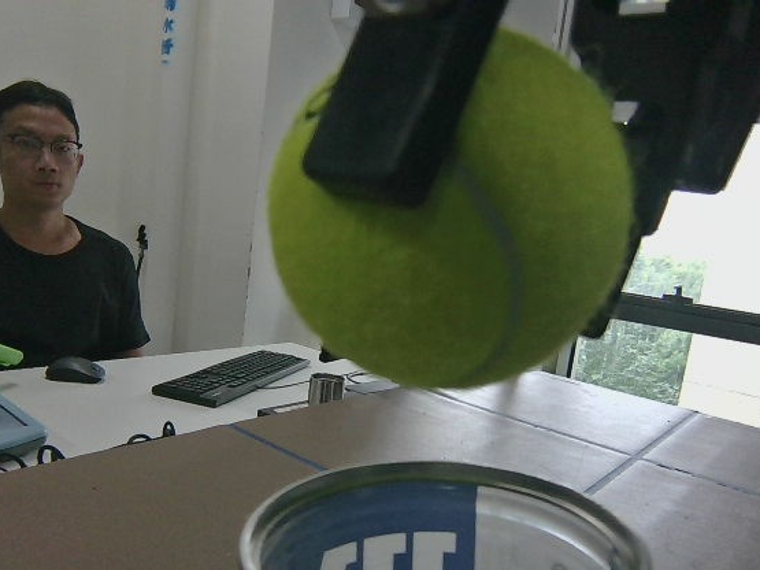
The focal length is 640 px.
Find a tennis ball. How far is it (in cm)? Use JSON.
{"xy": [458, 291], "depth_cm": 12.0}
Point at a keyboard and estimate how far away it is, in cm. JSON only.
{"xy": [217, 384], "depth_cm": 129.2}
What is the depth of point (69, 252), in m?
1.423
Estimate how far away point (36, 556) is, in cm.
47.5
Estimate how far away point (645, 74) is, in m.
0.201
